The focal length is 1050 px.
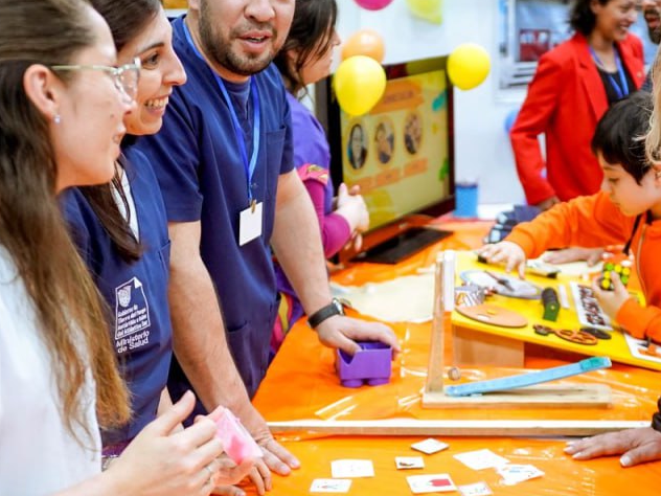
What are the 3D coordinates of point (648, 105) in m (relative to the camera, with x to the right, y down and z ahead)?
(0.80, -0.36, 2.58)

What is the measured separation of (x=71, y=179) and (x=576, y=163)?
3.37m

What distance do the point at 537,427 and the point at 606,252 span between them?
142 cm

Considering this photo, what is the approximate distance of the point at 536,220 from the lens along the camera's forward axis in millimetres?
3351

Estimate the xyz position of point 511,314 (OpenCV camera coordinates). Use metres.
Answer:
(0.45, 0.16, 2.58)

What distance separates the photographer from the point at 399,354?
2675mm

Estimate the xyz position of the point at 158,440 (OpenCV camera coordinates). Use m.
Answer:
(-0.21, 0.24, 1.36)

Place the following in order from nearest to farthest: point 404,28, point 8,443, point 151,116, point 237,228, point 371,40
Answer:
point 8,443 < point 151,116 < point 237,228 < point 371,40 < point 404,28

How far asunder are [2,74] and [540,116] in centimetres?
341

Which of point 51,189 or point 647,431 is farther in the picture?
point 647,431

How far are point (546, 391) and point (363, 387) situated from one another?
0.44 metres

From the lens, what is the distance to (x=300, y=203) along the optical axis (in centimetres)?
284

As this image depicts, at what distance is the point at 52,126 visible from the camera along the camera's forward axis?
1293 mm

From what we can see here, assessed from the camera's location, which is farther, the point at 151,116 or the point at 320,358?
the point at 320,358

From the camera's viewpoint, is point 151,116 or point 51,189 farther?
point 151,116

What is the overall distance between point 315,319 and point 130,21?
3.40 ft

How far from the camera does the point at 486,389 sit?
227cm

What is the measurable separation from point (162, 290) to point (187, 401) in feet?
2.18

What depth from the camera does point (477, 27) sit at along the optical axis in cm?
540

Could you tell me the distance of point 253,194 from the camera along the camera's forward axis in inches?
101

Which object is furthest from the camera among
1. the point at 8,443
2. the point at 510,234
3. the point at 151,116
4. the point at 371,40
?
the point at 371,40

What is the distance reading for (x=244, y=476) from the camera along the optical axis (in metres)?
1.94

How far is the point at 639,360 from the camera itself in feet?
7.94
